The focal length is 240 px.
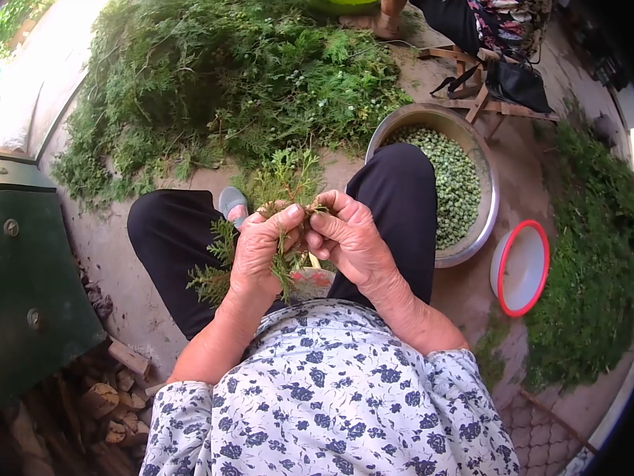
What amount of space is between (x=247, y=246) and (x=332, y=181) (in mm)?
531

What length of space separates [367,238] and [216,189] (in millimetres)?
617

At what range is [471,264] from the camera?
31.45 inches

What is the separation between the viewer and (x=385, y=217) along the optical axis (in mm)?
343

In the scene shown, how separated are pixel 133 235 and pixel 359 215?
1.095 feet

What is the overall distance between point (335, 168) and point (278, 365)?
615mm

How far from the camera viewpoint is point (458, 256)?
62.5 centimetres

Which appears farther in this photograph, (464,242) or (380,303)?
(464,242)

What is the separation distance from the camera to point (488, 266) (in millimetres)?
801

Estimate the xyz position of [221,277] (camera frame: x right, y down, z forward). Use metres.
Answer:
(-0.110, 0.046, 0.265)

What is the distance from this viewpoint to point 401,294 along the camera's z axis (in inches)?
10.82

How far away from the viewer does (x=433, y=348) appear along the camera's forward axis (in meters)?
0.276

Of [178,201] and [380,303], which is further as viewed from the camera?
[178,201]

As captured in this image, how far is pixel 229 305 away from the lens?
253 millimetres

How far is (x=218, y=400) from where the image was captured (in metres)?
0.193

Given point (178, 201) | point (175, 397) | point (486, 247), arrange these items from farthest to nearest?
point (486, 247), point (178, 201), point (175, 397)

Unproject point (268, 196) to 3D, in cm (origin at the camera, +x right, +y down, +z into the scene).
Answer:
(-14.6, -12.6, 72.7)

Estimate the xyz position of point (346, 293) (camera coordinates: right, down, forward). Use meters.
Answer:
(0.053, 0.097, 0.416)

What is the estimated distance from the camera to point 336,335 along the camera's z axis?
26.9cm

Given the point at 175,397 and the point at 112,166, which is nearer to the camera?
the point at 175,397

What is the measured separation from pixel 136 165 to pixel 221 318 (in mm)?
771

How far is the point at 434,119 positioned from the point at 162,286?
840 mm

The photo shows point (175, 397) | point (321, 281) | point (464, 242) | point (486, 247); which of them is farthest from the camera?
point (486, 247)
